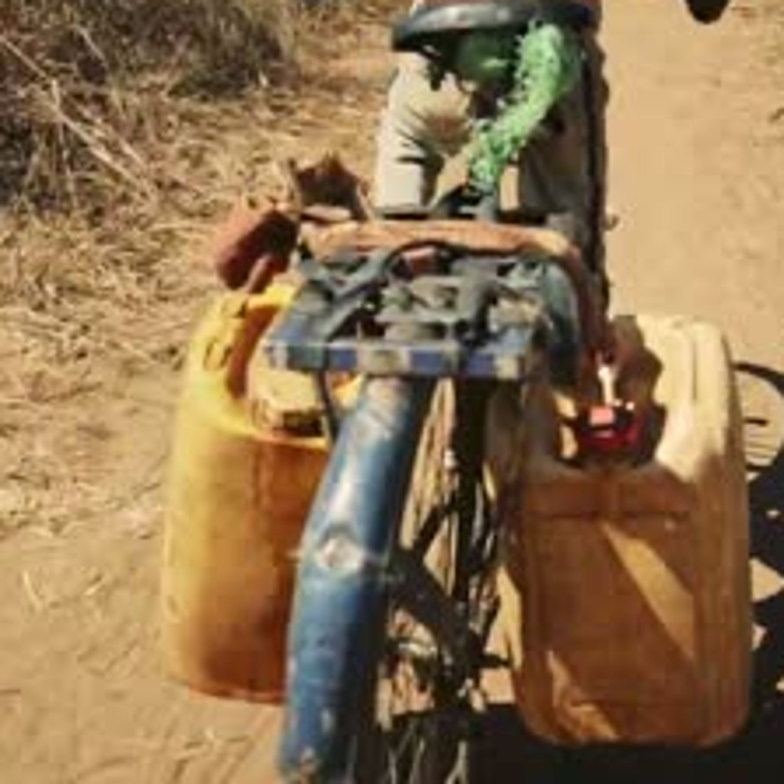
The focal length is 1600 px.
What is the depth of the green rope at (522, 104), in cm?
255.7
